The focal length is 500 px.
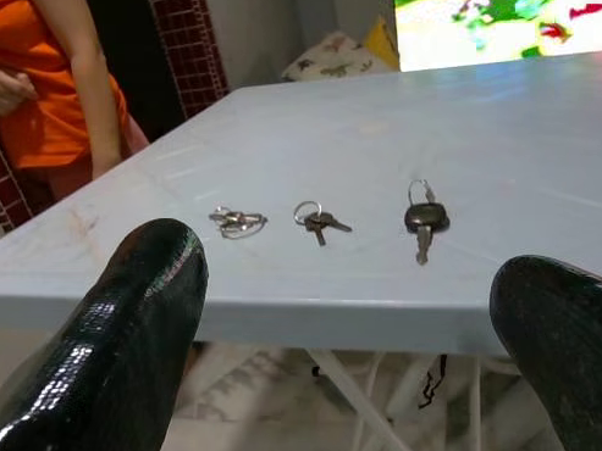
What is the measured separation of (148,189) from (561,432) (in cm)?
62.2

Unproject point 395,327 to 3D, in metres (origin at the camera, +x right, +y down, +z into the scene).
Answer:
(0.065, 0.070, 0.340)

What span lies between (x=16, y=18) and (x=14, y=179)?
0.944 ft

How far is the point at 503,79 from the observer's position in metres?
0.85

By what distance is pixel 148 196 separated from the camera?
0.62 meters

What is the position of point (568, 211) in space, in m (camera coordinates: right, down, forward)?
(0.211, -0.012, 0.386)

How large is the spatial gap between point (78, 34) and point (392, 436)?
86.9 centimetres

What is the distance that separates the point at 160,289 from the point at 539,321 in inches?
2.53

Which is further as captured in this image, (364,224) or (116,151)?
(116,151)

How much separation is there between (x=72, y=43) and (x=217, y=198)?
1.906 ft

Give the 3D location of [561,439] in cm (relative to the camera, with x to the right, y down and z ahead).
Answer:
(4.3, 3.5, 8.0)

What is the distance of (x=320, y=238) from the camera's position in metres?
0.43

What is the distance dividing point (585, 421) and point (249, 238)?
39.7cm

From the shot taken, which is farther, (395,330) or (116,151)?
(116,151)

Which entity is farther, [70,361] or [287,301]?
[287,301]

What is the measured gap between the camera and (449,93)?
0.84 meters

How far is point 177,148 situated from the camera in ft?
2.65

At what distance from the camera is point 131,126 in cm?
108.8

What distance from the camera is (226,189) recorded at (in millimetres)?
582

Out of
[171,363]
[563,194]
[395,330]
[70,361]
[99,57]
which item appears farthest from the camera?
[99,57]

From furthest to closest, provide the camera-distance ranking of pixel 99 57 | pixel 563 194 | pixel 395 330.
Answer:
pixel 99 57, pixel 563 194, pixel 395 330

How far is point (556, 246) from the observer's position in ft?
1.14

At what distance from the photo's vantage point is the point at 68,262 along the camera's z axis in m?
0.50
